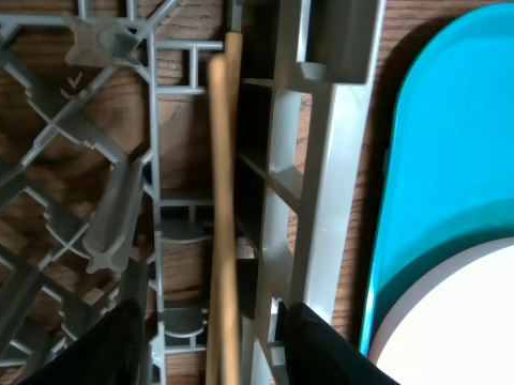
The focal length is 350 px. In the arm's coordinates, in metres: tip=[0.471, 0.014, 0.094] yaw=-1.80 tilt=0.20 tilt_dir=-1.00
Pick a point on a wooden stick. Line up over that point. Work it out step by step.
Wooden stick: at (226, 316)
Spot straight below the gripper: (190, 208)
Gap right in the image ≈ 0.012 m
Gap up in the image ≈ -0.032 m
Image right, in the arm's axes = (cos(yaw), sin(yaw)) = (cos(-1.80), sin(-1.80)) = (-0.227, -0.974)
Image up, in the arm's axes = (-sin(yaw), cos(yaw)) = (0.974, -0.227)
Move = gap right × image right + gap up × image up = 0.012 × (-0.227, -0.974) + (-0.032) × (0.974, -0.227) = (-0.034, -0.004) m
Target = tip + move = (0.471, 0.014) + (-0.034, -0.004) = (0.437, 0.010) m
Length of the move = √((-0.034)² + (-0.004)²) = 0.034 m
Lined up to begin with (within 0.02 m)? 0.034 ≥ 0.02, so no
